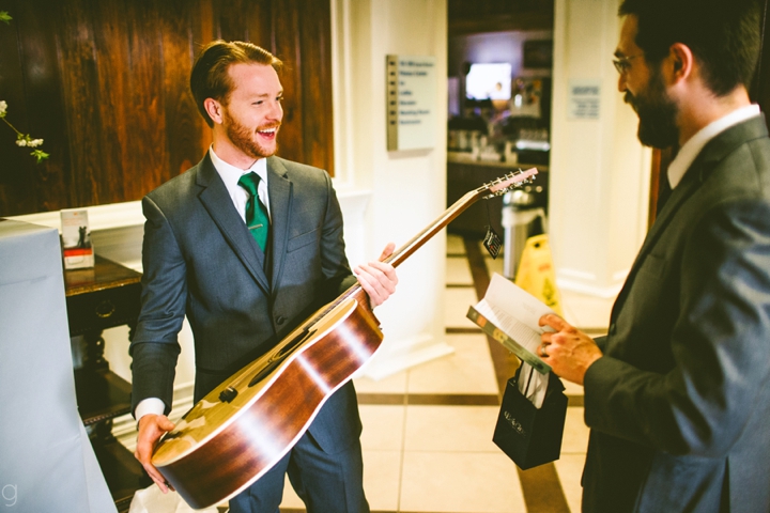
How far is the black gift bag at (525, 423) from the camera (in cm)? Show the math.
Opposite edges: (549, 373), (525, 470)
True size ~ 22.1 cm
Size in the image = sqrt((549 - 525)**2 + (470 - 373)**2) = 100 px
Focal length ~ 610 px
Depth = focal length * true size / size in the image = 610 * 22.1 / 100 = 134.8 cm
